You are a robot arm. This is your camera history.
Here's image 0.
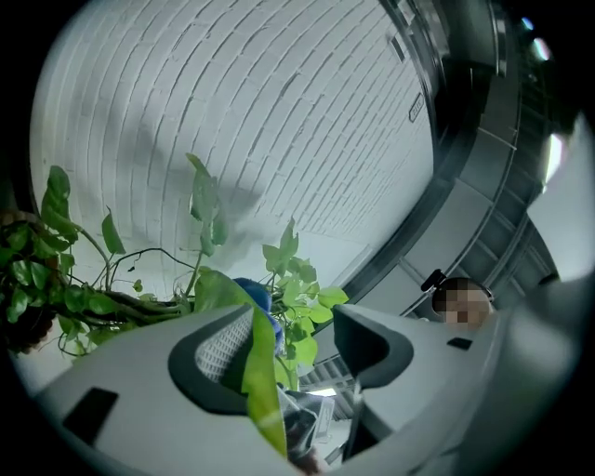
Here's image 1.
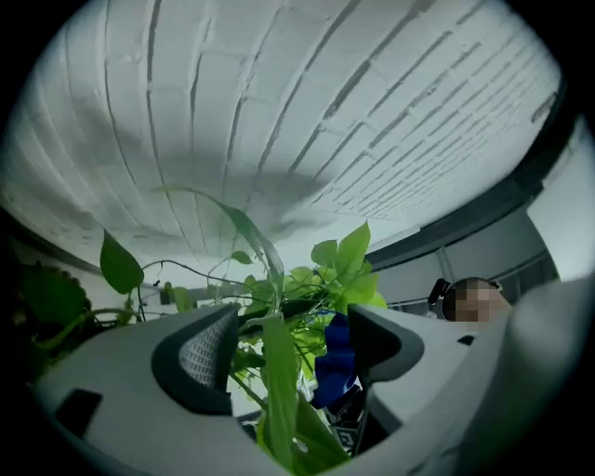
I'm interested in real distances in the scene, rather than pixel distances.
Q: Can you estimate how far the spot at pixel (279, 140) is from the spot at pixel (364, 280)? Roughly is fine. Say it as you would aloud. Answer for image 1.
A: Fifteen inches.
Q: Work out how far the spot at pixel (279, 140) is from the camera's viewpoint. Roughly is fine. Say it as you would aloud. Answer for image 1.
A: Nine inches.
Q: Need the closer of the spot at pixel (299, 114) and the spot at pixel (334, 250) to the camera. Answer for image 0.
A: The spot at pixel (299, 114).
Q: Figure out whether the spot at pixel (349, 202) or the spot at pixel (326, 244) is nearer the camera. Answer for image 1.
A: The spot at pixel (349, 202).
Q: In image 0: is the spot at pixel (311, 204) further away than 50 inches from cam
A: No.
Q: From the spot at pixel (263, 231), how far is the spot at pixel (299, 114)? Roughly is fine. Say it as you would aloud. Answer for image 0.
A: Twenty-three inches.
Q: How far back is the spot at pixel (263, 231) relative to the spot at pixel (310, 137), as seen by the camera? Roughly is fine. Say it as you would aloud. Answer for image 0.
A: Nine inches.
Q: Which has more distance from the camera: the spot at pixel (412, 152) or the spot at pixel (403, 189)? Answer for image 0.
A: The spot at pixel (403, 189).
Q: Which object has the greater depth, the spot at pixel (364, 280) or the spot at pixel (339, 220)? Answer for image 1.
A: The spot at pixel (339, 220).
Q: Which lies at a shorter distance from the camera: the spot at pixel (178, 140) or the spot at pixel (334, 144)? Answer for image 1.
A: The spot at pixel (178, 140).
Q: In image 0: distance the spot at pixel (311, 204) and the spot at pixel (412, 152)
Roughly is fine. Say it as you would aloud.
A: Forty-four inches.
